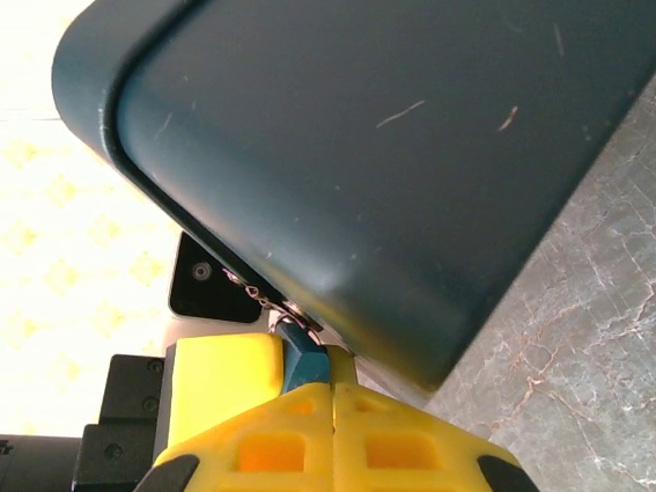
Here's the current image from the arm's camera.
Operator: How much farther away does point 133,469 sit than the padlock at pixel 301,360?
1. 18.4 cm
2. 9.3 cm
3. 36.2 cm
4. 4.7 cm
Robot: 4
